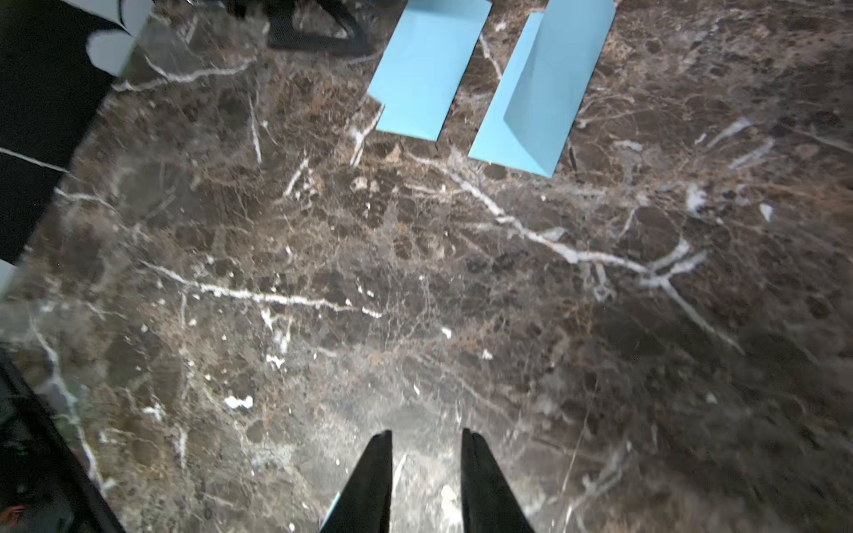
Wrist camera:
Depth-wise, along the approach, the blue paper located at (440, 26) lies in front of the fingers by 0.25 meters.
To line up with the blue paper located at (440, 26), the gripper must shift right.
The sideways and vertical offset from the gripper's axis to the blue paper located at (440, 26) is 0.01 meters to the right and 0.15 meters up.
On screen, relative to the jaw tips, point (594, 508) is lower.
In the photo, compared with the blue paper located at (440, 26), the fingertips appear lower.
